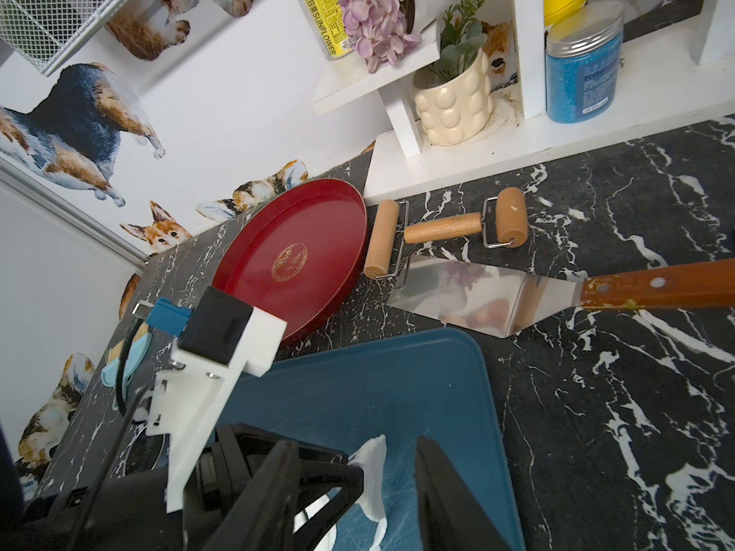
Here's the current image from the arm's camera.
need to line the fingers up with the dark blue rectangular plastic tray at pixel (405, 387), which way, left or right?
right
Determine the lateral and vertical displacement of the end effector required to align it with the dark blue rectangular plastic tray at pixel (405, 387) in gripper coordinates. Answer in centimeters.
right by 4.5 cm, down by 13.5 cm
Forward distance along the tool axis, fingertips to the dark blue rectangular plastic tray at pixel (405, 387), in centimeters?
16.4 cm
